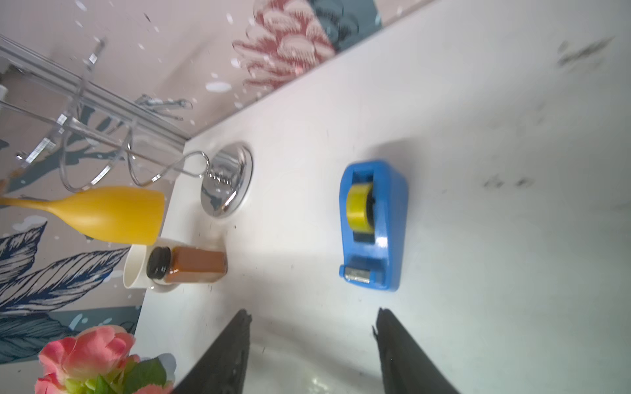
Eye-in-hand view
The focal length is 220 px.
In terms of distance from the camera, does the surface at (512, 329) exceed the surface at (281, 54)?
no
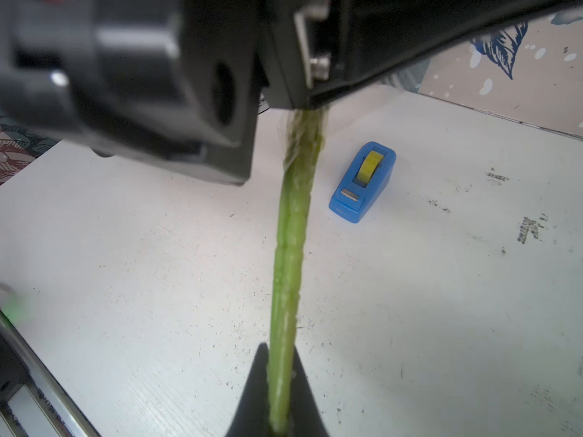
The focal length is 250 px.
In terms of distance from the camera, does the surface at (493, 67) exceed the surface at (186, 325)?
yes
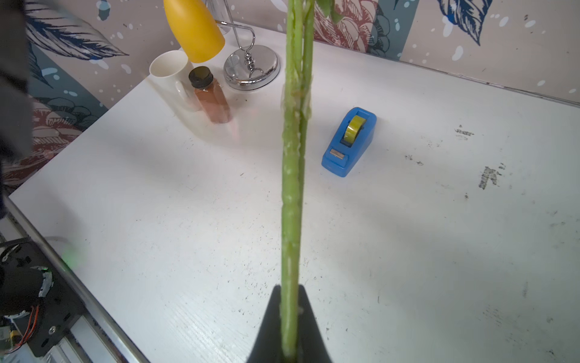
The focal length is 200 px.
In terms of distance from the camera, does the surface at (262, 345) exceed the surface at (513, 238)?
no
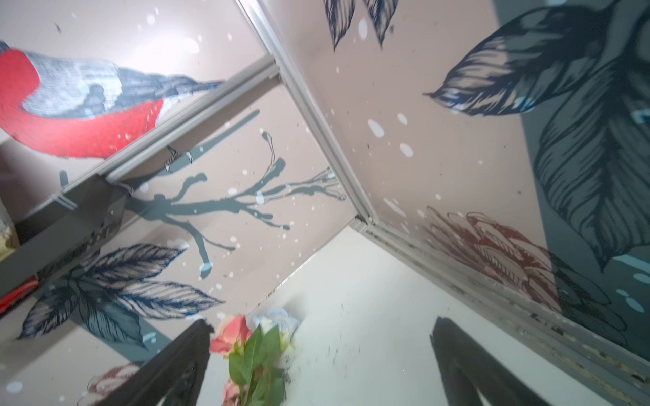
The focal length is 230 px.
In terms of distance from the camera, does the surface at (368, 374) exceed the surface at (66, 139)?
no
